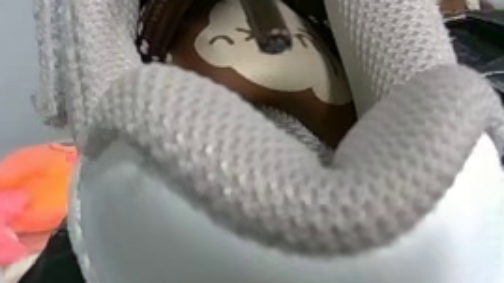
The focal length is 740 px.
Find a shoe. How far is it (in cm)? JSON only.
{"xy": [296, 222], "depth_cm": 5.5}
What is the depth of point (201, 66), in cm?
7.9
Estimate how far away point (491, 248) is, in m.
0.060
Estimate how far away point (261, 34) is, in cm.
7.8
